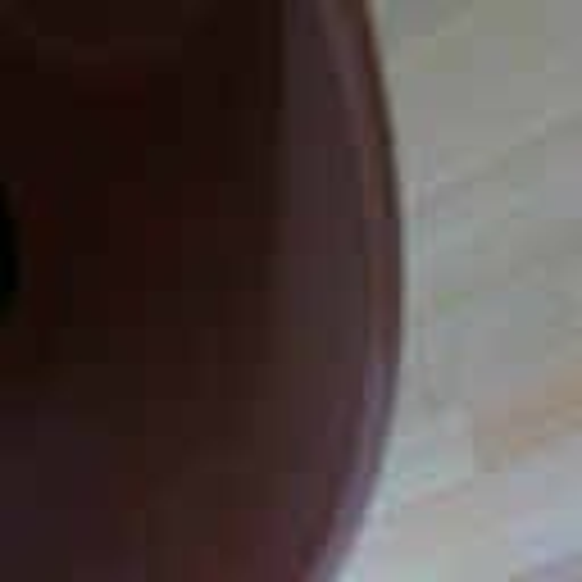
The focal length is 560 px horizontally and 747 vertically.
**Tell me the distance between the camera and pixel [411, 211]. I need it in mm. Answer in JSON.**
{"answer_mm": 168}

**Tell me the distance between the camera and pixel [361, 556]. I need it in mm. Answer in JSON.**
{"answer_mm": 251}

**Tell me the distance between the camera and pixel [397, 65]. I need it in mm. Answer in JSON.**
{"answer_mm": 148}

**Tell me the distance between the camera and pixel [416, 215]. I need it in mm. Answer in JSON.**
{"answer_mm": 169}

